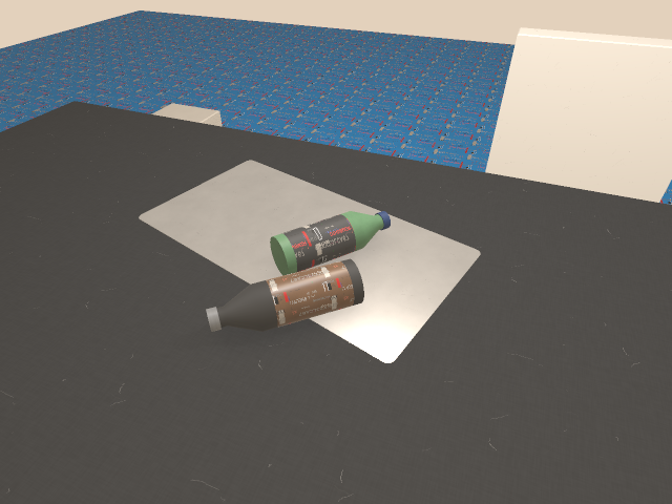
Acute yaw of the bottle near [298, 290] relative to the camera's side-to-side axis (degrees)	21
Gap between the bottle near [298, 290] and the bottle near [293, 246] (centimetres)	2.8
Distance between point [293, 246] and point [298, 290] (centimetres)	9.6
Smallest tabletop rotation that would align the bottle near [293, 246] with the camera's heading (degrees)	60
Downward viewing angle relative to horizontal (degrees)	39
